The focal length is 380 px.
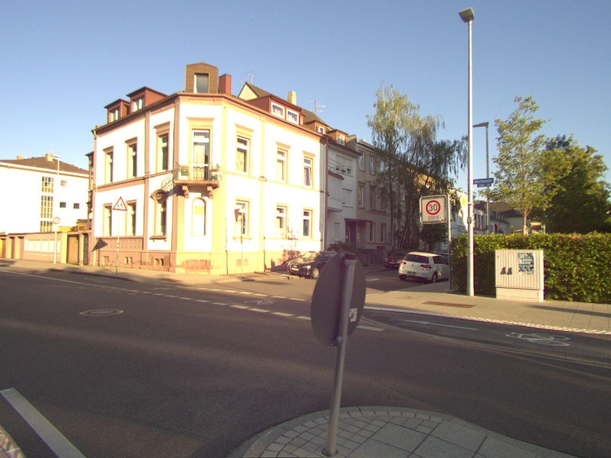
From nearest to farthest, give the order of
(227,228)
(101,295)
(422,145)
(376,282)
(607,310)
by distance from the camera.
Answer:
(607,310) → (101,295) → (376,282) → (227,228) → (422,145)

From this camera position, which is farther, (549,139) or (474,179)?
(549,139)

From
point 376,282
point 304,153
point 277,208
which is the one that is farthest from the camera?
point 304,153

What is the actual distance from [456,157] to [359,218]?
1174 centimetres

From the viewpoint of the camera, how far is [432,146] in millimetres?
36579

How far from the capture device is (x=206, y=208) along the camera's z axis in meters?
20.3

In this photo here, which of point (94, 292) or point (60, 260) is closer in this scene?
point (94, 292)

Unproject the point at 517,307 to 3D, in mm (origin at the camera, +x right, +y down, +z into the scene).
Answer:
(5391, 1943, 10069)

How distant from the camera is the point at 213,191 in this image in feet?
66.2

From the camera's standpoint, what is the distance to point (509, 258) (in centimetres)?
1130

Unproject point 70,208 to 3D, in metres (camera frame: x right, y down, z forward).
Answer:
(-30.35, -2.62, 47.40)

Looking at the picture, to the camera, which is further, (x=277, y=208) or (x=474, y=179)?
(x=277, y=208)

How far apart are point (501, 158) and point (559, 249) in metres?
3.68

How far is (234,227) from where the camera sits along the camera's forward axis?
2111 centimetres

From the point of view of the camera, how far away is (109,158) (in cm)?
2580

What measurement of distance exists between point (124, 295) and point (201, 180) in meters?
10.3

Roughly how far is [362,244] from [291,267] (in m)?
19.5

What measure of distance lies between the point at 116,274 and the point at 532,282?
18.8 meters

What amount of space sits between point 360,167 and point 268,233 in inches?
770

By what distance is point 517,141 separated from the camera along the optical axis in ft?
42.7

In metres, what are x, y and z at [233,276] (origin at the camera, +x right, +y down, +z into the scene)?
(-3.89, 2.50, 20.45)

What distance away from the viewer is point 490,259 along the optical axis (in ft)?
39.6

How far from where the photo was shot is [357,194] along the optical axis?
38474 millimetres
